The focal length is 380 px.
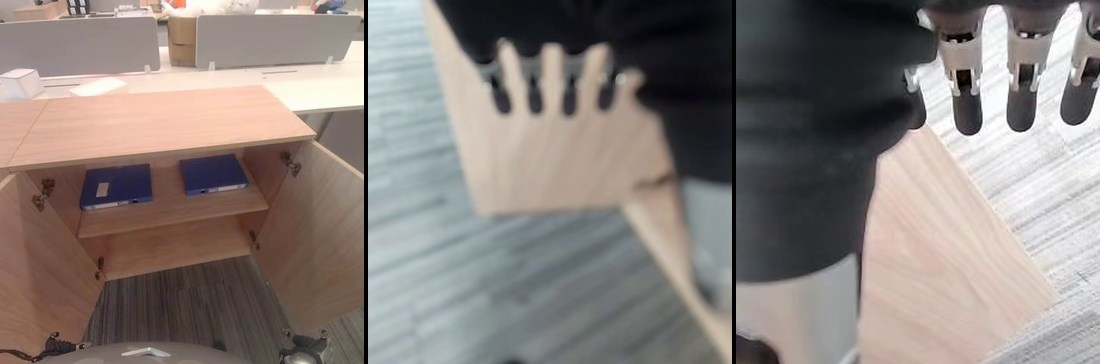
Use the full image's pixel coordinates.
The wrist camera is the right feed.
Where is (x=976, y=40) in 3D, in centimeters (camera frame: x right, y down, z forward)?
(2.1, -5.0, 14.3)

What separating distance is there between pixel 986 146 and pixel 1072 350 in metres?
0.51

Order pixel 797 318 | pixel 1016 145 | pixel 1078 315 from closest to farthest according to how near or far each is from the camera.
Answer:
pixel 797 318 → pixel 1078 315 → pixel 1016 145

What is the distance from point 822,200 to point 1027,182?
803 mm

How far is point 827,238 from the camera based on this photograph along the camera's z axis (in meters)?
0.07

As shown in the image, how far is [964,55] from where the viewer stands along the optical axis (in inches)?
5.87

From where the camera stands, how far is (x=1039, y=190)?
805 millimetres

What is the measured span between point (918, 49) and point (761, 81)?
0.084 ft

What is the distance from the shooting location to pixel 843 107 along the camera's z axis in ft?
0.20

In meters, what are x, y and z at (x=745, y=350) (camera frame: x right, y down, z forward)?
(-0.037, 0.036, 0.081)

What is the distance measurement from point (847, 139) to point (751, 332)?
0.05 m

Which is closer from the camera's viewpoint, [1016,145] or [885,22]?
[885,22]

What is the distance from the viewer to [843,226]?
72mm

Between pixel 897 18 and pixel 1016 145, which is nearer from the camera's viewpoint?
pixel 897 18

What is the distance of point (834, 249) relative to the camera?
0.240 feet

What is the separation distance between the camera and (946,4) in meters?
0.09

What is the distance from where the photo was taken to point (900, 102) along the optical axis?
0.227 feet

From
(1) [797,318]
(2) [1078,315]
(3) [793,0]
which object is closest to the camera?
(3) [793,0]

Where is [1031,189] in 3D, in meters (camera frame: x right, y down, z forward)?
(0.247, 0.017, 0.812)

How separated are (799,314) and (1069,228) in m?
0.74

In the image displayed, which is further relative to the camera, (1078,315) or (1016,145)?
(1016,145)

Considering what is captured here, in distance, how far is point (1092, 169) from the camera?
2.550 ft

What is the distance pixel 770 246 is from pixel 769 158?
1.7 cm
